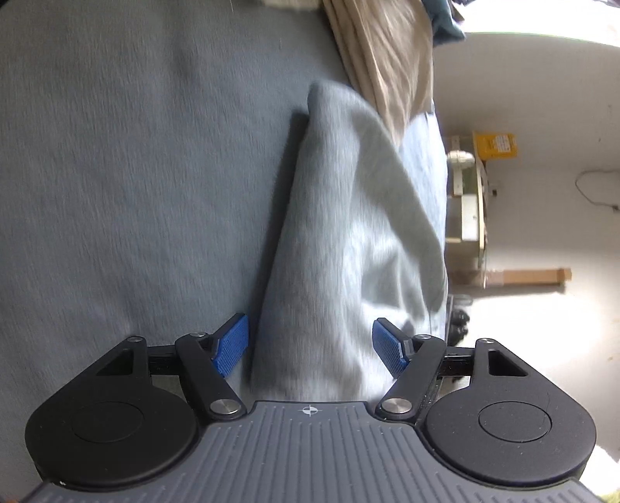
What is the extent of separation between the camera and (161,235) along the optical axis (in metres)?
0.113

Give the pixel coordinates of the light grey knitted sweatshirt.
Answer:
(349,240)

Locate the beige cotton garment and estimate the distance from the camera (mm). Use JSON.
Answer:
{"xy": [388, 58], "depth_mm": 262}

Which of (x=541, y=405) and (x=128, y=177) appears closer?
(x=541, y=405)

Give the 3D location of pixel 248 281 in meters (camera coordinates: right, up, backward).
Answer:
(-0.035, -0.014, -0.161)

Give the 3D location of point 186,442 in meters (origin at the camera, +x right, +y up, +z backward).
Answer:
(-0.025, -0.037, -0.046)

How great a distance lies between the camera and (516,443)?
3.9cm

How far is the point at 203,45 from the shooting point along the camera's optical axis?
0.393 ft

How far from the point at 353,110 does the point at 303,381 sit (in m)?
0.180

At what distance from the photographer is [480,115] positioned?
149.1cm

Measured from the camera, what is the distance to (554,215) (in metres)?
1.593

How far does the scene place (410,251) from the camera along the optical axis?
361 millimetres

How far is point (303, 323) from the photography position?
153 millimetres

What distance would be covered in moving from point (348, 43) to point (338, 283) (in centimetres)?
23.9

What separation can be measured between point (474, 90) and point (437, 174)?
1095 millimetres

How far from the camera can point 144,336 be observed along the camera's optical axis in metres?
0.106

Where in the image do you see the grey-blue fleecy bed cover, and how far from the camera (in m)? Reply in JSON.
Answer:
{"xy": [136, 174], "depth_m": 0.101}

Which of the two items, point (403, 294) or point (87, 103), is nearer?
point (87, 103)

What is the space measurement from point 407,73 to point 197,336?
351 millimetres

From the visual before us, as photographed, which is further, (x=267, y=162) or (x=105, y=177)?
(x=267, y=162)
